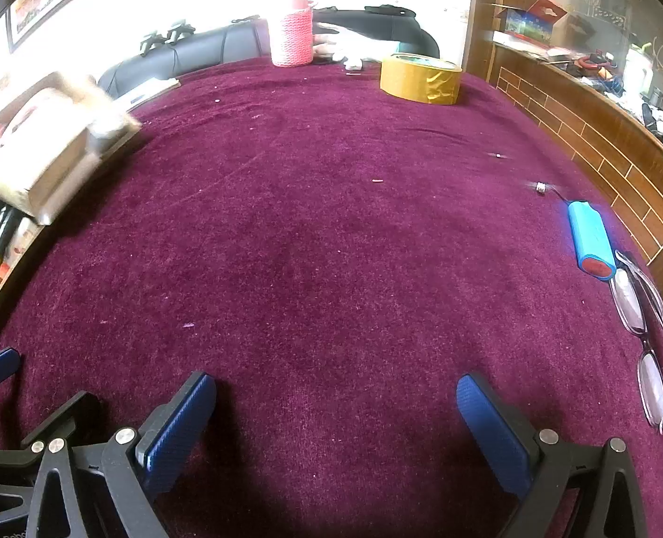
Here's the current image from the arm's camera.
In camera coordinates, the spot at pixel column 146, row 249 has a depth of 16.7 centimeters.
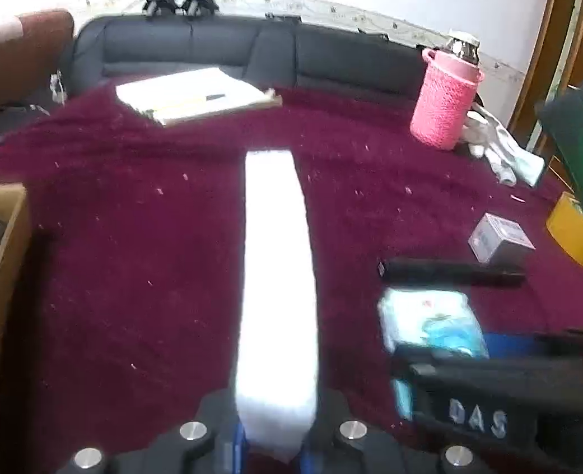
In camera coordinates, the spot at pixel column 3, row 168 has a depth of 24.1 centimeters.
